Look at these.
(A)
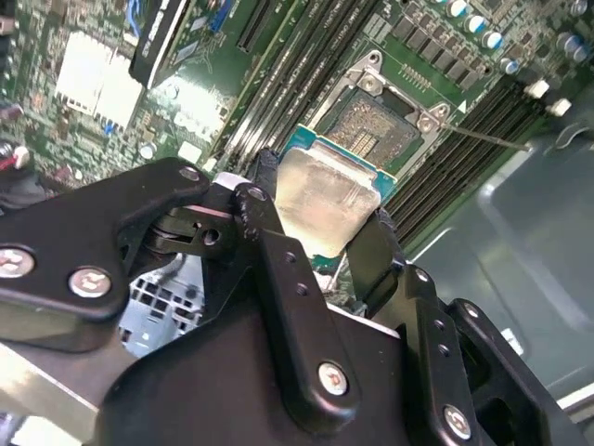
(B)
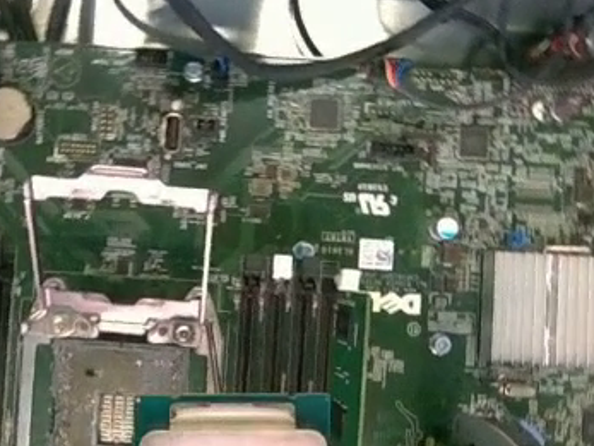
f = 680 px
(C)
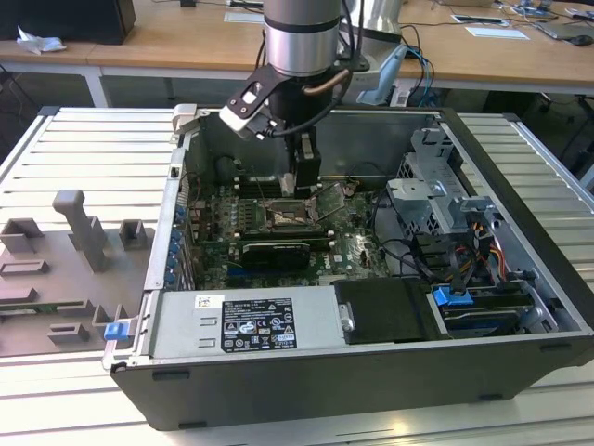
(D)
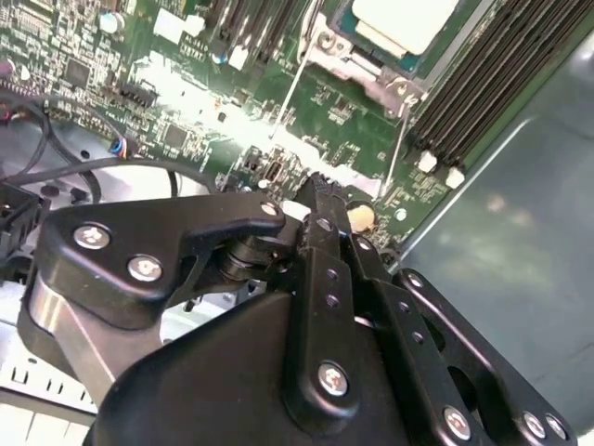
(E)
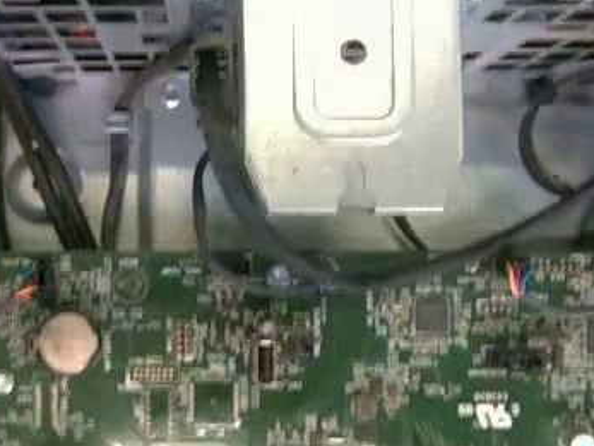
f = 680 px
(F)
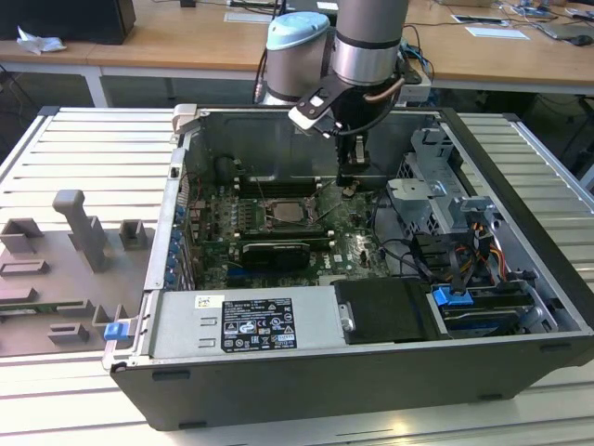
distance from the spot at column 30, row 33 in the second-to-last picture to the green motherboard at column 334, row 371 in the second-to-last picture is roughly 145 mm
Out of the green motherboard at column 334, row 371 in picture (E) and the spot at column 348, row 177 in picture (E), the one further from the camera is the green motherboard at column 334, row 371 in picture (E).
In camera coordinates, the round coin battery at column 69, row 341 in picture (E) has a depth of 216 mm.
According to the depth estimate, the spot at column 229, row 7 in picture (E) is 165 mm from the camera.
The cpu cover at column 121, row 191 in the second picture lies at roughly 255 mm from the camera.
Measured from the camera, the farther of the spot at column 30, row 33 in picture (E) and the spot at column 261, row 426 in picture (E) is the spot at column 261, row 426 in picture (E).
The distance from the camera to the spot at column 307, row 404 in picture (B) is 165 mm.
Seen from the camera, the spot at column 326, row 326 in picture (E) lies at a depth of 234 mm.
